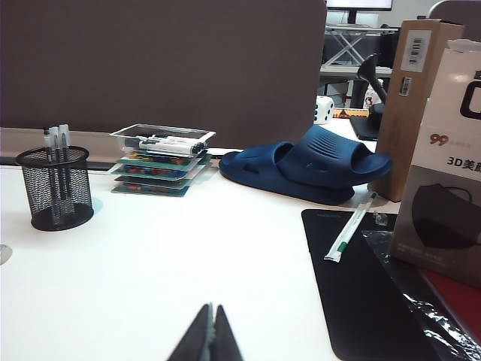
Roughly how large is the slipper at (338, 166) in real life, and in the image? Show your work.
Physical size ≈ 14.0 cm
Edge pixels: (292, 147), (372, 180)
Size in pixels = sqrt((372 - 292)^2 + (180 - 147)^2) = 87 px
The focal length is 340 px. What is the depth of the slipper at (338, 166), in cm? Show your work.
Depth = focal length * physical size / size in pixels = 340 * 14.0 / 87 = 54.7 cm
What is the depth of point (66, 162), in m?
0.46
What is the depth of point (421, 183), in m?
0.38
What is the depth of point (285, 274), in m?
0.41
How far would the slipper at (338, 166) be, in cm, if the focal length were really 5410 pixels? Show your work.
Depth = focal length * physical size / size in pixels = 5410 * 14.0 / 87 = 870.6 cm
